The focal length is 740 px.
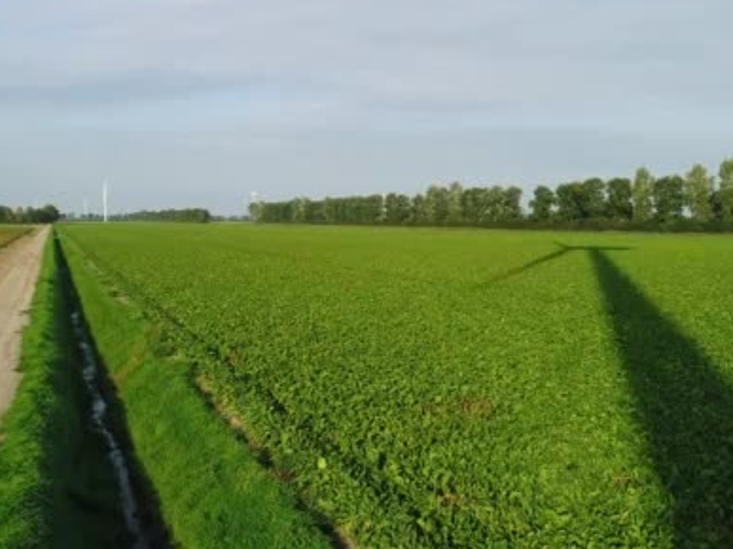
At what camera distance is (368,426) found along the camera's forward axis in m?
11.0

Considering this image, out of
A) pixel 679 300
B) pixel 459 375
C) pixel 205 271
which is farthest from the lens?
pixel 205 271

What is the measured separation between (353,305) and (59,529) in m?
17.7

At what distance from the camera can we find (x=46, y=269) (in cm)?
4462

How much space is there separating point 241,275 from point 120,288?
803cm

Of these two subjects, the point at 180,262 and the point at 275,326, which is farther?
the point at 180,262

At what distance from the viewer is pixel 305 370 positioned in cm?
1493

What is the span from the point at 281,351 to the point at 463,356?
4153 millimetres

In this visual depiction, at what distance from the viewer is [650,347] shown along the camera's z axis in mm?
17664

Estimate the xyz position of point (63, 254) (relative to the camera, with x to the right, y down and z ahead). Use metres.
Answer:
(-26.21, -1.71, 64.42)

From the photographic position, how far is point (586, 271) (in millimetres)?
41734

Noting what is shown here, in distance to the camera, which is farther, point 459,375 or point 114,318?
point 114,318

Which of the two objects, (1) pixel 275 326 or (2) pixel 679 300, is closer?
(1) pixel 275 326

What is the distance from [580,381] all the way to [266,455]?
6.51 meters

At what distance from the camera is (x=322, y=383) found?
1371 centimetres

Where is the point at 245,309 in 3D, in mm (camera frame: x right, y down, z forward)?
(-4081, 1184, 25045)

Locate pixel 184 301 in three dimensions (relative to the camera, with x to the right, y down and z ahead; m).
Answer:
(-6.58, 1.00, 26.94)

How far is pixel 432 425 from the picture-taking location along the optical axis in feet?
36.3

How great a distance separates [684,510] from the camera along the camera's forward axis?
7867 mm

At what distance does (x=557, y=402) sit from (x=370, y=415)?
3.22 m

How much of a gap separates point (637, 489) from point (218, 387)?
312 inches

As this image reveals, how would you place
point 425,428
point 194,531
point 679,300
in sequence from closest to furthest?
point 194,531, point 425,428, point 679,300

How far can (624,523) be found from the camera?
763cm
